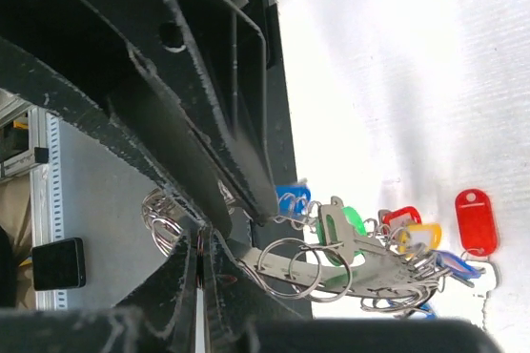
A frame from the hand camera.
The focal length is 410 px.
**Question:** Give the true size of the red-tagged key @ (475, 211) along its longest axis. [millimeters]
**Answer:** The estimate for the length of the red-tagged key @ (475, 211) is 49mm.

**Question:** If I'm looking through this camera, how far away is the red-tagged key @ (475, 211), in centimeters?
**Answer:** The red-tagged key @ (475, 211) has a depth from the camera of 29.8cm.

